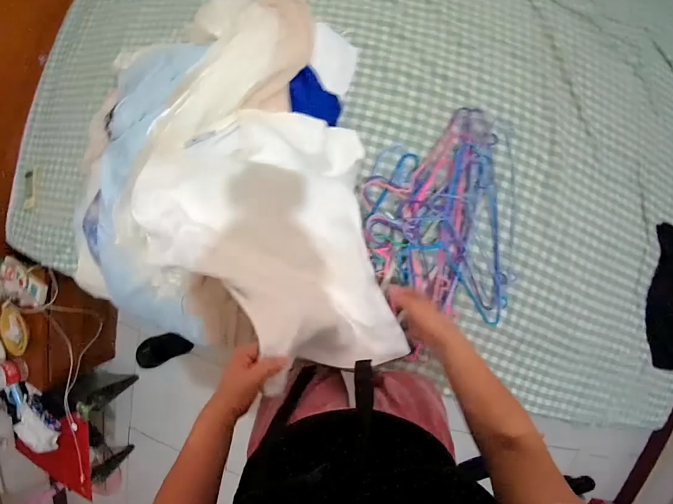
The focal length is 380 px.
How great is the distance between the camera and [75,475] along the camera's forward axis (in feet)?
2.983

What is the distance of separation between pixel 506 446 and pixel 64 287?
116.7 centimetres

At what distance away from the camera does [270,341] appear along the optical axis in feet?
1.425

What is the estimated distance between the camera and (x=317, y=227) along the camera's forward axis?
0.773 meters

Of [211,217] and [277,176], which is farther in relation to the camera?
[277,176]

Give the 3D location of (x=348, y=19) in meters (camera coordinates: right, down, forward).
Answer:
(0.043, -0.558, 0.776)

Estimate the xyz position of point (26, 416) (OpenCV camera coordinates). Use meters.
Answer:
(-1.040, 0.557, 0.857)

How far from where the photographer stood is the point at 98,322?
1.105m

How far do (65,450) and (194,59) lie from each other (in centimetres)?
129.1

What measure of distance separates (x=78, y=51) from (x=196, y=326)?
0.886 meters

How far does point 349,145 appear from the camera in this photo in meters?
0.728

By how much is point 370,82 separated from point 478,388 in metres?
0.650

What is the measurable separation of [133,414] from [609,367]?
1.736 m

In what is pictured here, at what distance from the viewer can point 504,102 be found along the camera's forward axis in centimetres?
73.3

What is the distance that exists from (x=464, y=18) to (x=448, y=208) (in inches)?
18.78

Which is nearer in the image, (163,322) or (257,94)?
(257,94)

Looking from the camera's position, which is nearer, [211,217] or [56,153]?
[211,217]

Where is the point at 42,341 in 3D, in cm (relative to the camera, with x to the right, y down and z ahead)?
(-93.6, 28.3, 90.6)

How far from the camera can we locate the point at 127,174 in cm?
68.4

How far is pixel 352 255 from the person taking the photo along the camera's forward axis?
2.475 ft

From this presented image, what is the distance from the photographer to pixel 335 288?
0.780m
